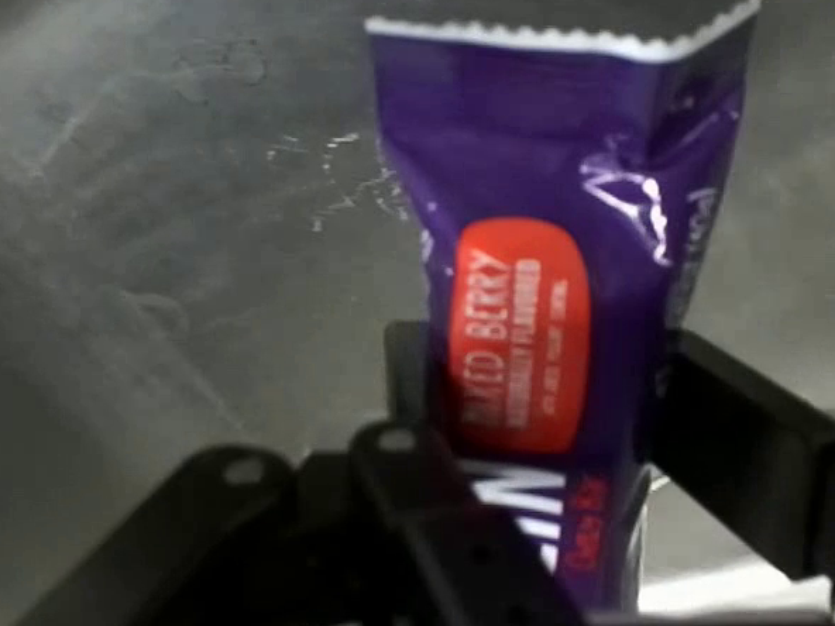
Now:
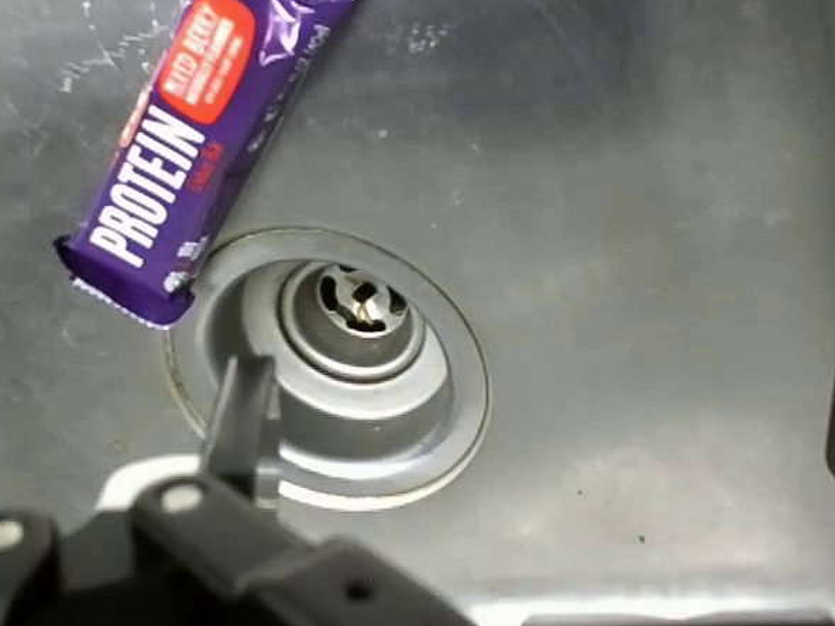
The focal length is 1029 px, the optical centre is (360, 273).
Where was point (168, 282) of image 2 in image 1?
hidden
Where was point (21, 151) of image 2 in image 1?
[285, 281]
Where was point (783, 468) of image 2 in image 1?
out of view
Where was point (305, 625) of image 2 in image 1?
on the gripper
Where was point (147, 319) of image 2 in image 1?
hidden
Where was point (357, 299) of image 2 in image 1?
hidden
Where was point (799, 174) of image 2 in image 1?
out of view
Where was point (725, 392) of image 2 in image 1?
out of view
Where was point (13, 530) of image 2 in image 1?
on the gripper
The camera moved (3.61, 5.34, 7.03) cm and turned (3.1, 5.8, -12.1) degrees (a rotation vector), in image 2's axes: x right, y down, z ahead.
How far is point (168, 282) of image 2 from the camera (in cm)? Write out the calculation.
Same point in image 1: hidden, so can't triangulate
Estimated depth ≈ 32.4 cm
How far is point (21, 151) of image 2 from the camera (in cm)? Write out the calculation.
Same point in image 1: (285, 281)
Lens distortion: small
With the camera's turn undone = (285, 281) rotated by (-3.1, -5.8, 12.1) degrees = (174, 310)
Disparity in y = 310 - 151 = 159 px
Pixels from centre = 310 - 273 = 37 px
Depth = (focal length * move down - pixels from centre * move ahead) / disparity = (1029 * 5.34 - 37 * 7.03) / 159 = (5494.86 - 260.11) / 159 = 5234.75 / 159 = 32.9 cm
